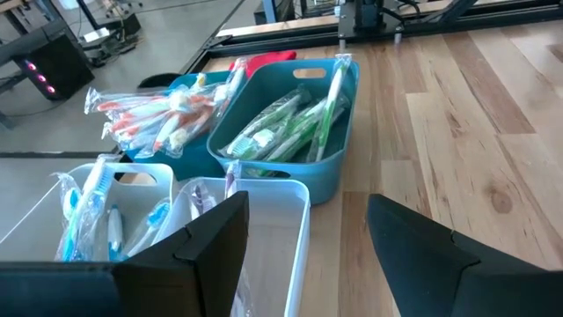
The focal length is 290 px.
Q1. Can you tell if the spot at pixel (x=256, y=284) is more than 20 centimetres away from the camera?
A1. Yes

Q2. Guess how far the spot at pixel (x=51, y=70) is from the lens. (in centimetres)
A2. 275.3 centimetres

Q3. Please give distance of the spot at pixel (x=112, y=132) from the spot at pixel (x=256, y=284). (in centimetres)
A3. 24.2 centimetres

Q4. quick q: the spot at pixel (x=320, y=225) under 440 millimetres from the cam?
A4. Yes

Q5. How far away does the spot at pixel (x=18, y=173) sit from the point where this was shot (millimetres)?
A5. 2041 millimetres

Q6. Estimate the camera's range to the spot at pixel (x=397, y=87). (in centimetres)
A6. 45.7 centimetres

